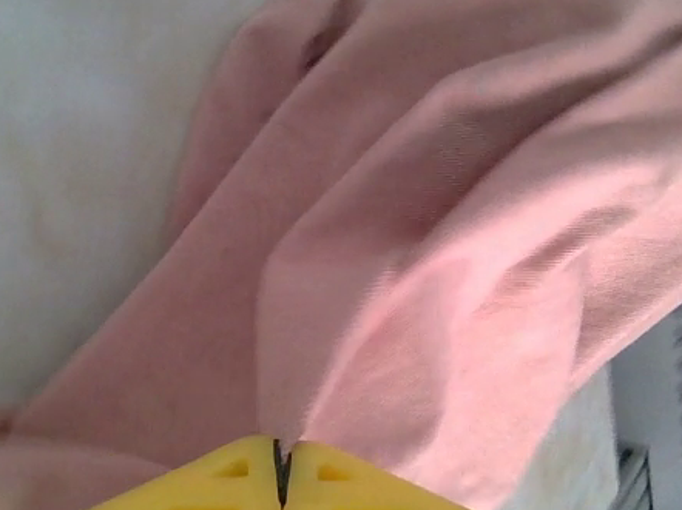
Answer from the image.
Compare the point at (x=384, y=211) with the point at (x=30, y=82): which one is closer to the camera?
The point at (x=384, y=211).
Depth to the point at (x=394, y=501), please.
~7.3 cm.
Depth to the point at (x=511, y=45), please.
~15.9 cm.
Give an estimate of the distance between the point at (x=394, y=501) and the point at (x=175, y=381).
~13.3 cm.
